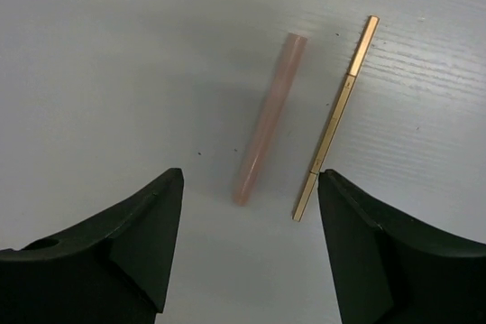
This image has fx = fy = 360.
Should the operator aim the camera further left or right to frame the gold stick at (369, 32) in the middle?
right
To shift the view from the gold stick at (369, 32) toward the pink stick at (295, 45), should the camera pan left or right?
left
